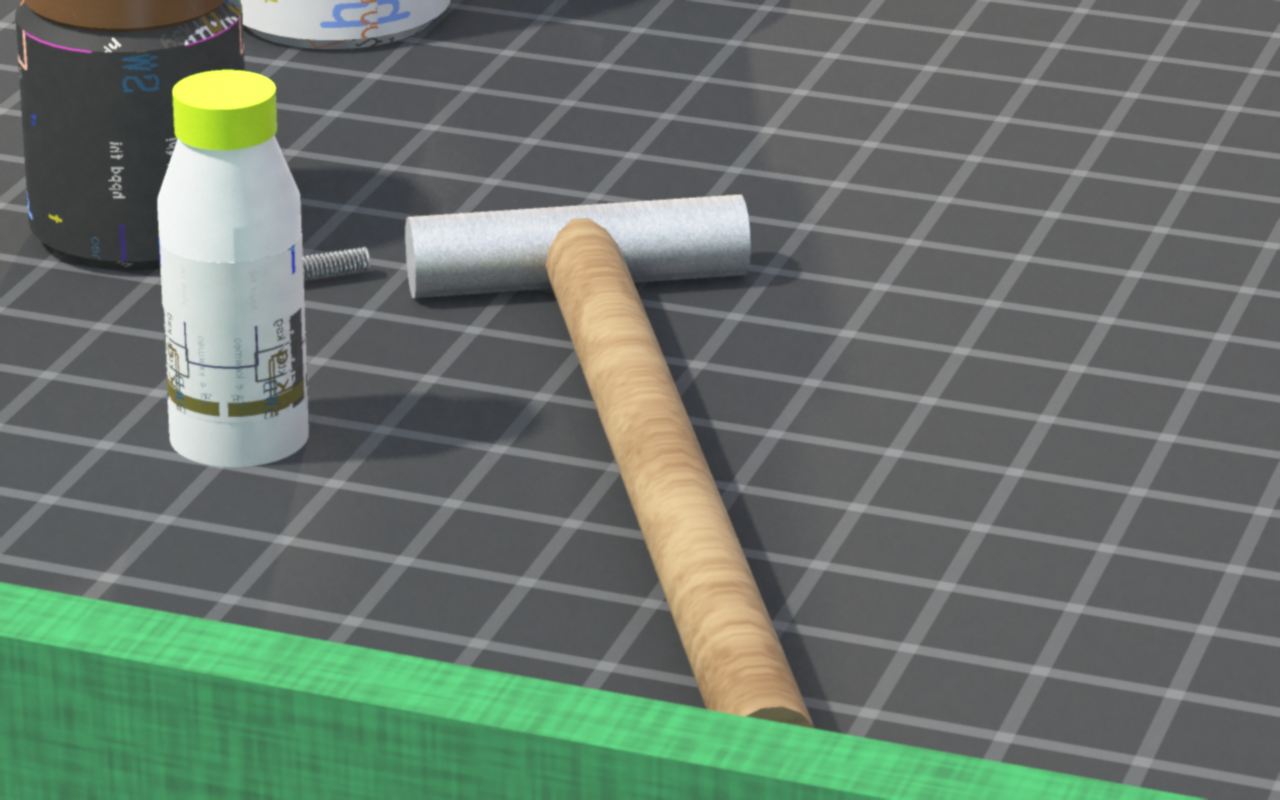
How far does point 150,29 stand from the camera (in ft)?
4.586

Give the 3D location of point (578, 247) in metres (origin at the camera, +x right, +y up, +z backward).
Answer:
(-0.020, 0.049, -1.392)

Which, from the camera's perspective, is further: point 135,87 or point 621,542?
point 135,87

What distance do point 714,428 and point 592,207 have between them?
0.385 ft

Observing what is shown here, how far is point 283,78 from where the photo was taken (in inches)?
62.46

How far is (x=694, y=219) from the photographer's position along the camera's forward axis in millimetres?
1415

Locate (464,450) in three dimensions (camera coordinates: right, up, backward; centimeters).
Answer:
(-5.3, -1.5, -131.8)

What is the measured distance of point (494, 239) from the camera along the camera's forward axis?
4.607ft

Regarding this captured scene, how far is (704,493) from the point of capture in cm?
124.0

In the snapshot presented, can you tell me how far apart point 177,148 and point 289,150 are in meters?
0.247

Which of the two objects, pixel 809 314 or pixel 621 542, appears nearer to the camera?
pixel 621 542

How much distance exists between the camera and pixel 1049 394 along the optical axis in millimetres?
1353

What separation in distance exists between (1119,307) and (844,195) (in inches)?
4.90

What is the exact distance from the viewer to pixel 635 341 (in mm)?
1328

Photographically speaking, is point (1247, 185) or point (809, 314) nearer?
point (809, 314)

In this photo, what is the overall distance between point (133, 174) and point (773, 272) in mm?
212

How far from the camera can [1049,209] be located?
1481 mm

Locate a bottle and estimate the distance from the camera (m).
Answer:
(232, 277), 1.280 m
